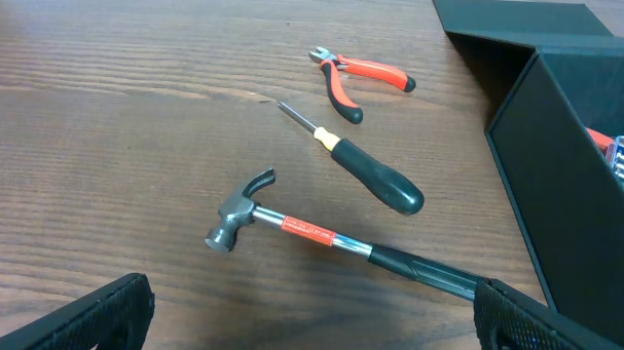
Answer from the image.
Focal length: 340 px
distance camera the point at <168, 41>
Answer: From the lens, the point at <168, 41> is about 35.3 centimetres away.
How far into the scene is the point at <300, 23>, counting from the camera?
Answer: The distance from the camera to the point at <300, 23> is 38.1 centimetres.
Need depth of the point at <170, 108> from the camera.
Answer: Seen from the camera, the point at <170, 108> lies at a depth of 29.1 centimetres.
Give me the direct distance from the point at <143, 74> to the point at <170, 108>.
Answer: The distance from the point at <143, 74> to the point at <170, 108> is 6.0 centimetres.
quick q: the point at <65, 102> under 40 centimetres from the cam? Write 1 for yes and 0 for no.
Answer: 1
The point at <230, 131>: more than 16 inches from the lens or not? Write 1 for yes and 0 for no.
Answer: 0
